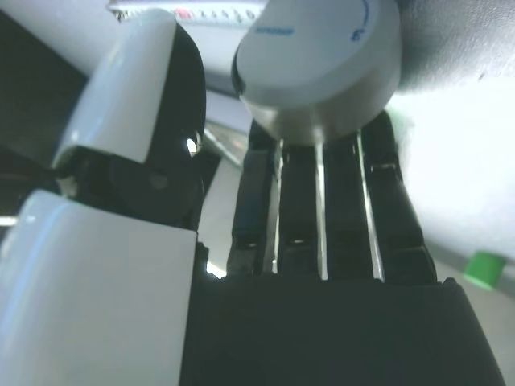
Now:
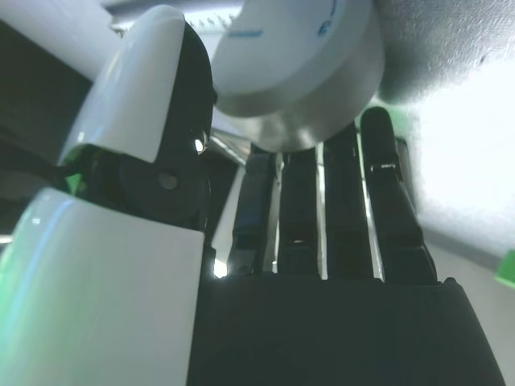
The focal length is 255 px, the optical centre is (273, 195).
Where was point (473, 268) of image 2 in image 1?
[442, 267]
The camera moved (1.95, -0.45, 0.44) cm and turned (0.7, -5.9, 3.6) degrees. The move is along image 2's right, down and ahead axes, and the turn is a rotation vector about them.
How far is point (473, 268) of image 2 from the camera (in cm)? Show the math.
Same point in image 1: (442, 267)
Lens distortion: too large to triangulate
Depth ≈ 31.1 cm
